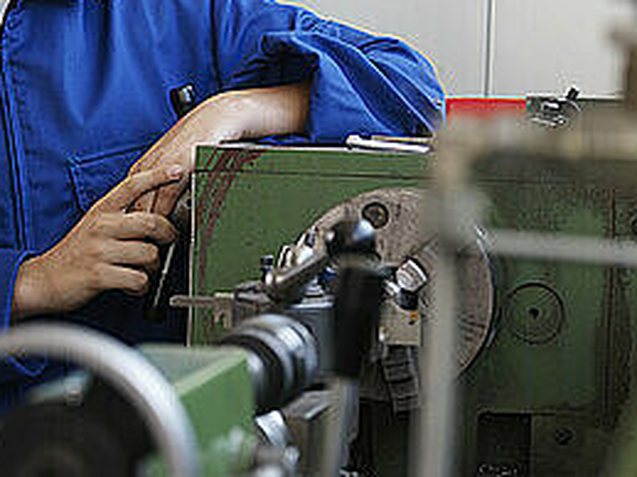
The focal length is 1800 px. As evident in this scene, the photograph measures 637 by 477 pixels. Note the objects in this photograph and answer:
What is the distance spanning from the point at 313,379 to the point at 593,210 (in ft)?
1.29

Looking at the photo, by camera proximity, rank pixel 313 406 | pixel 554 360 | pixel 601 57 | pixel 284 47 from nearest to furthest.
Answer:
1. pixel 313 406
2. pixel 554 360
3. pixel 284 47
4. pixel 601 57

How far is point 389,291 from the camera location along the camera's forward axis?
135 centimetres

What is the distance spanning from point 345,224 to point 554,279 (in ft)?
1.35

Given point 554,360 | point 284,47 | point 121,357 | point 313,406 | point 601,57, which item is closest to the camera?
point 121,357

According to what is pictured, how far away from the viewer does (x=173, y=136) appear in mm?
1748

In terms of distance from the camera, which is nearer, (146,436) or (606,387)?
(146,436)

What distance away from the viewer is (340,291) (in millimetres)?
1051

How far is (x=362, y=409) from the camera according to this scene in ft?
4.93

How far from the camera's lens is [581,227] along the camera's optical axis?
1.51 metres

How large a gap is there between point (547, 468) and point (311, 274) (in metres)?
0.43

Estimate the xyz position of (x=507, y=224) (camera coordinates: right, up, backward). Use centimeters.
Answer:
(16, 1, -151)

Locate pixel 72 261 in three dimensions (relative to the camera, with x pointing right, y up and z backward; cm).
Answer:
(-24, -2, -173)

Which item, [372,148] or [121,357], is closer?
[121,357]

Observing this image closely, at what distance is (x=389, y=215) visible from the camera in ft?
4.62

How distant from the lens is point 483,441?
1538 mm

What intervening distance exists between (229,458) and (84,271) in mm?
752

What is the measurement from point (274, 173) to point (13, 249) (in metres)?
0.44

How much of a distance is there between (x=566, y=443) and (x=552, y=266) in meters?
0.15

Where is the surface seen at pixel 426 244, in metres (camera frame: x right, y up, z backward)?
(0.08, 0.00, -1.40)

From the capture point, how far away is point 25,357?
182cm

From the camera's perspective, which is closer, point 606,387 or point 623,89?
point 623,89

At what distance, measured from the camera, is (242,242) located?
1.54 meters
